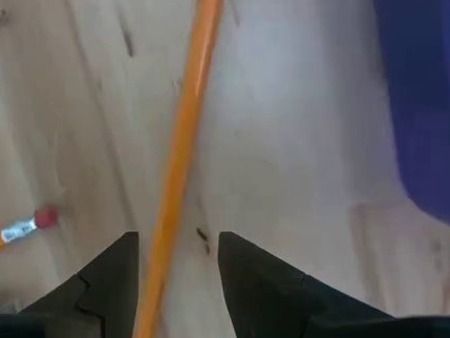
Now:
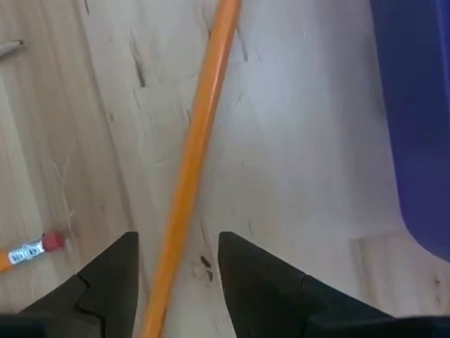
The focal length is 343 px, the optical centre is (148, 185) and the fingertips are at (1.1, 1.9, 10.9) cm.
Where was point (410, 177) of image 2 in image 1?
[410, 139]
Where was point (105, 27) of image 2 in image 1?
out of view
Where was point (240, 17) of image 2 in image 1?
out of view
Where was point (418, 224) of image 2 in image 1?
[418, 188]
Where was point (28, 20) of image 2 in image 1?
out of view
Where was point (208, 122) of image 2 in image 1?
[199, 90]
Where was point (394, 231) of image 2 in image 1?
[394, 198]
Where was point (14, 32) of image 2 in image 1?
out of view
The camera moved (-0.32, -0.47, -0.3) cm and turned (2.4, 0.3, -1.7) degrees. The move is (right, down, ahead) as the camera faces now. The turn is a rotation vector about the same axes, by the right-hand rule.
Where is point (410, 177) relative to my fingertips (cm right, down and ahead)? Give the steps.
Match in image 1: (410, 139)
Lens distortion: small
Corrected for the turn = (410, 139) rotated by (-2.4, -0.3, 1.7) degrees = (407, 161)
Parallax in y = 161 − 177 = -16 px
Pixels from centre = 161 − 185 = -24 px
Depth = (focal length × move down − pixels from centre × move ahead) / parallax = (343 × (-0.47) − (-24) × (-0.3)) / (-16) = (-161.21 − 7.2) / (-16) = -168.41 / (-16) = 10.5 cm
Right of the camera = (x − centre x) × depth / focal length = (410 − 148) × 10.5 / 343 = 8.0 cm
Down from the camera = (y − centre y) × depth / focal length = (177 − 185) × 10.5 / 343 = -0.2 cm
Offset = (right, down, depth) − fingertips = (8.0, -0.2, 10.5) − (1.1, 1.9, 10.9) = (6.9, -2.1, -0.4) cm
Between the fingers? no
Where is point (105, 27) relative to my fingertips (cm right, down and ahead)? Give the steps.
Match in image 1: out of view, so can't triangulate
Depth ≈ 12.1 cm
Right of the camera = (x − centre x) × depth / focal length = (105 − 148) × 12.1 / 343 = -1.5 cm
Down from the camera = (y − centre y) × depth / focal length = (27 − 185) × 12.1 / 343 = -5.6 cm
Offset = (right, down, depth) − fingertips = (-1.5, -5.6, 12.1) − (1.1, 1.9, 10.9) = (-2.6, -7.5, 1.2) cm
Between the fingers? no
